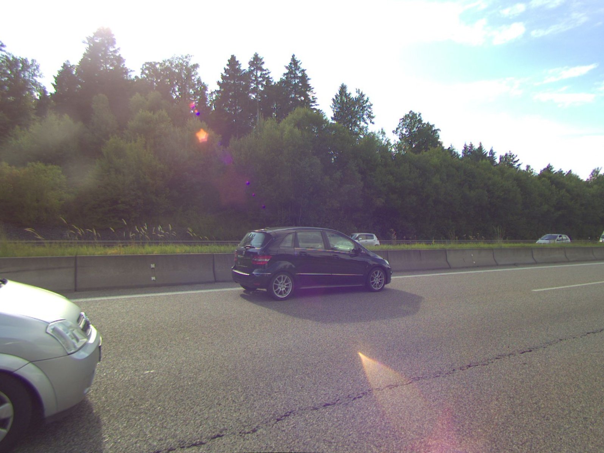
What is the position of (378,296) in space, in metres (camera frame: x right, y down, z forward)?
(1.68, 1.49, 8.31)

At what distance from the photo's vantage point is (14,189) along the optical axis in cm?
2694

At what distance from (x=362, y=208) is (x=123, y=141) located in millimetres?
25844

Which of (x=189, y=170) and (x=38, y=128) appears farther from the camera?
(x=38, y=128)

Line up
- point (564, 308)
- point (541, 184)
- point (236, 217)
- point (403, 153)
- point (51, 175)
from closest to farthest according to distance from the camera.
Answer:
point (564, 308)
point (51, 175)
point (236, 217)
point (403, 153)
point (541, 184)

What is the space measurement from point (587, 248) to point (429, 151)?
3215cm

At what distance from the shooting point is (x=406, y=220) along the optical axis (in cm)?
4591

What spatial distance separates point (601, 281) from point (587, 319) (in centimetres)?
661

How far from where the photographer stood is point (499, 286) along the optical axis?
10423 millimetres

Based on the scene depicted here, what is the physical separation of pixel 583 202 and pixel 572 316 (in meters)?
82.6

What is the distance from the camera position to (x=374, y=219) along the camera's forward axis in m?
46.4

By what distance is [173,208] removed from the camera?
114 feet

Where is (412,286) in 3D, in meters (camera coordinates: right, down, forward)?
(2.94, 1.53, 10.11)

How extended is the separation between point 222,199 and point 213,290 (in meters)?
29.7

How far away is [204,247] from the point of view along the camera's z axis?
23.6 ft

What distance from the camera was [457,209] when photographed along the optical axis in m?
51.7

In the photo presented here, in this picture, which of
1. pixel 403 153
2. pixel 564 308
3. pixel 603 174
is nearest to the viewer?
pixel 564 308

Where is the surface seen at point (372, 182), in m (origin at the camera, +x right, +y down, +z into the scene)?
(7.76, -4.65, 41.74)

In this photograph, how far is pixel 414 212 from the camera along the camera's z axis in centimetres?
5080

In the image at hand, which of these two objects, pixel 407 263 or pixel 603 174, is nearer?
pixel 407 263

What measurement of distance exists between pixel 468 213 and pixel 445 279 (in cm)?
4557

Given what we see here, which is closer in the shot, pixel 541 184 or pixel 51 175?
pixel 51 175

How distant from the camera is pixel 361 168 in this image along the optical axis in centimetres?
4458
